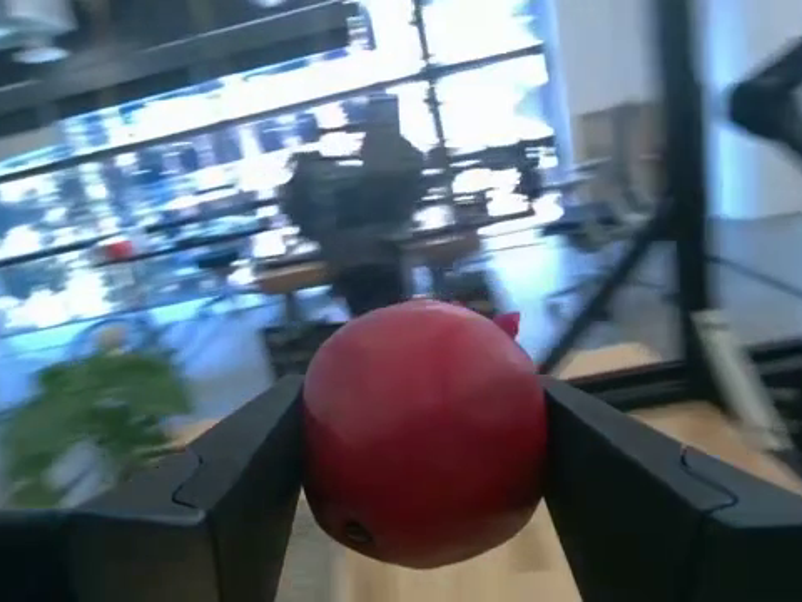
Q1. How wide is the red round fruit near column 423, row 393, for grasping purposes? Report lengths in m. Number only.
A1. 0.040

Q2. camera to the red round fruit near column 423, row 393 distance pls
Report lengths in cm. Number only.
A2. 8.5

